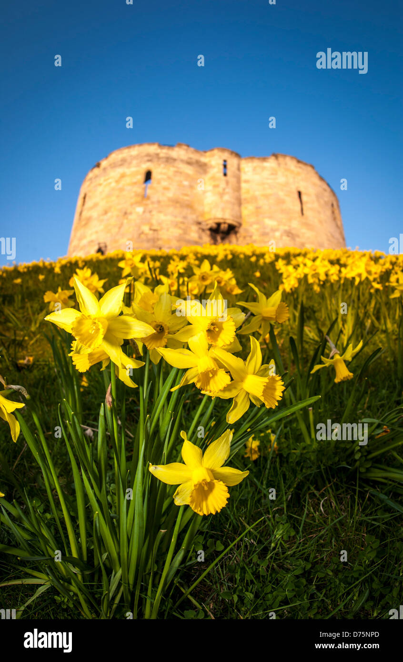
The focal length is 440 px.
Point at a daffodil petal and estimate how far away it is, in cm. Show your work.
Pixel: (129, 327)
Edges: (108, 325), (153, 330)
Apparent span = √((153 − 108)² + (330 − 325)²) = 45 px
True span ≈ 3.2 cm
Depth = focal length × true span / apparent span = 440 × 3.2 / 45 = 31.3 cm
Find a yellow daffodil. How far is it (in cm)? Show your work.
Pixel: (100, 329)
Edges: (74, 278), (134, 385)
Apparent span = √((134 − 74)² + (385 − 278)²) = 123 px
True span ≈ 8.6 cm
Depth = focal length × true span / apparent span = 440 × 8.6 / 123 = 30.8 cm
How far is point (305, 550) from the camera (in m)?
0.424
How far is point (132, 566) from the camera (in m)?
0.343
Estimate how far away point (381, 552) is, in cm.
41.3
